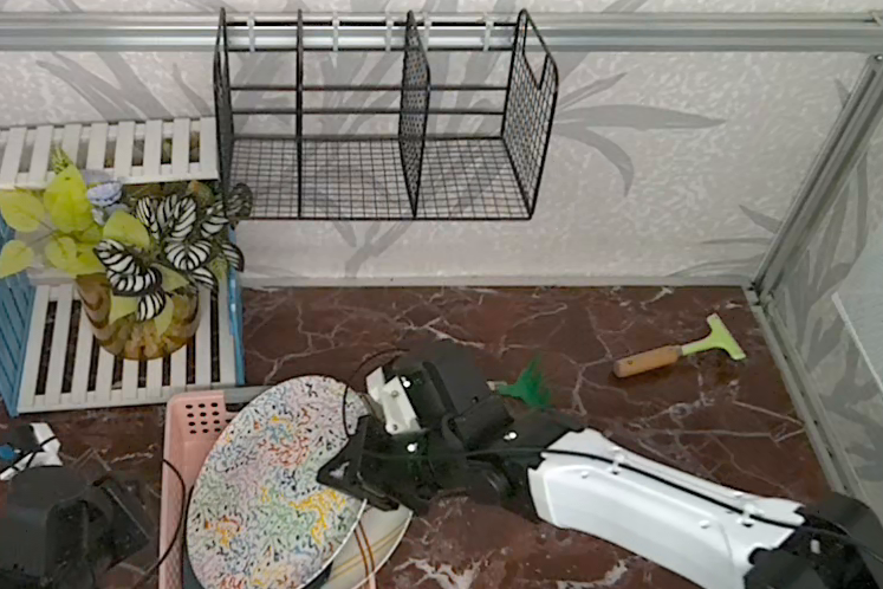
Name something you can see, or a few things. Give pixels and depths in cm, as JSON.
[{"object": "blue white slatted crate", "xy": [34, 350], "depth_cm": 113.8}]
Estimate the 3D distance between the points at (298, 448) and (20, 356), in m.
0.43
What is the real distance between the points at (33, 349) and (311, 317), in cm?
37.1
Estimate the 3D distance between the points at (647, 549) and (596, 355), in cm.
62.2
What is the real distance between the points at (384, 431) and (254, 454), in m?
0.21
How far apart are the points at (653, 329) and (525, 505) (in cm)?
63.3
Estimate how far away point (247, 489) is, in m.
0.94
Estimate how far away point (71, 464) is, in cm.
104.2
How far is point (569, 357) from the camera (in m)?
1.15
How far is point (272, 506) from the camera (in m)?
0.90
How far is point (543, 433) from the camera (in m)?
0.66
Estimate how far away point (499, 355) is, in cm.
115.8
